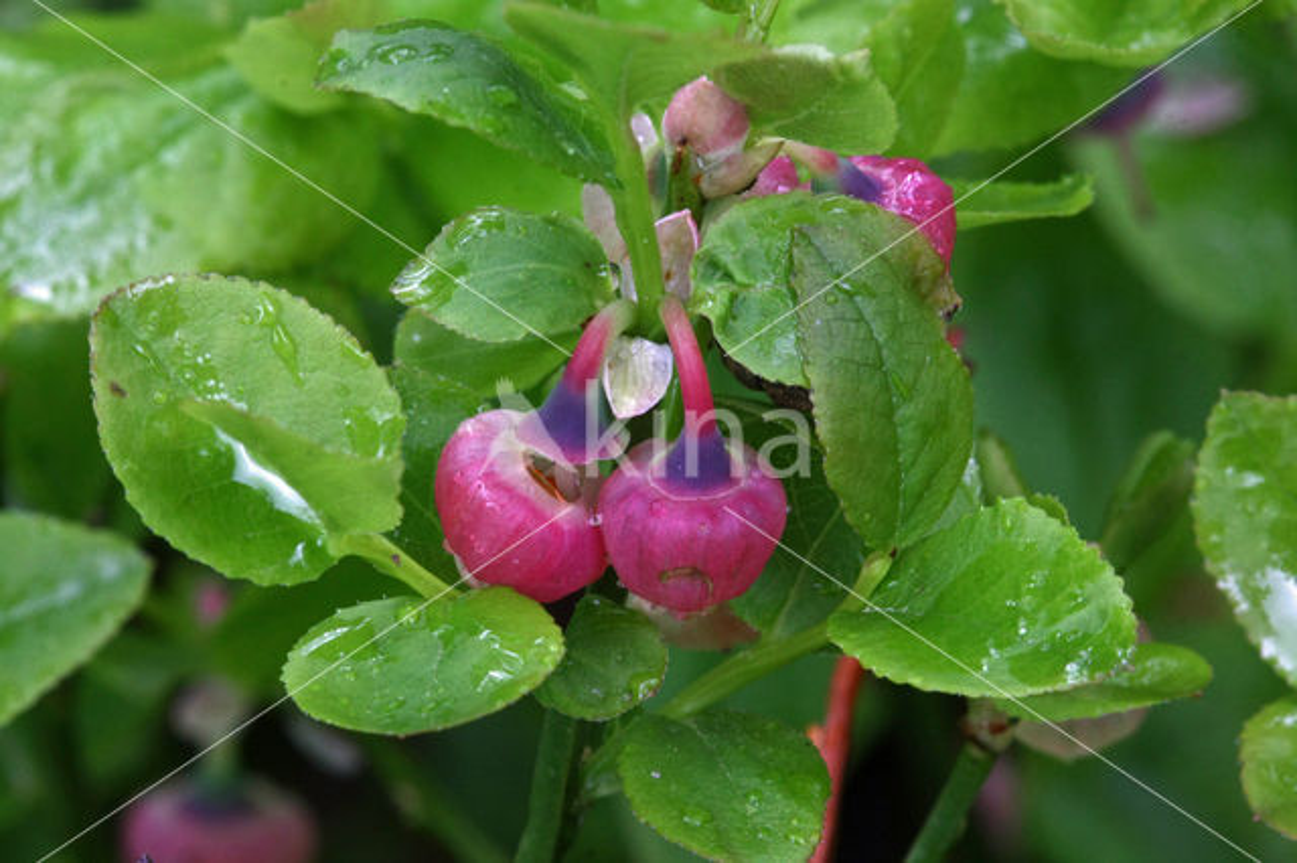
(1) Report the depth value at the red stem at x=690, y=369. Tell me briefly.
Solution: It's 73 mm away.
(2) Is it more than 53 mm from the camera to the spot at pixel x=1271, y=584? Answer yes or no.
Solution: yes
(3) Find out if the green stem at x=637, y=225 is farther than 34 mm from the camera
Answer yes or no.
Solution: yes
(4) Judge whether the green leaf at x=880, y=389 lies more than 100 mm away from the camera. Answer yes or no.
Solution: no
(5) Depth to the unripe bilberry fruit at x=692, y=503, please. Tell me briefly.
Solution: 74 mm.
(6) Depth reading at the dried petal at x=637, y=375? Tell me briefly.
Solution: I'd estimate 76 mm.
(7) How much distance separates the camera from the spot at pixel x=187, y=525? Tell me briefly.
Solution: Depth: 78 mm.
(8) I'm checking: the spot at pixel x=767, y=505 further than 30 mm from the camera? Answer yes or no.
Solution: yes
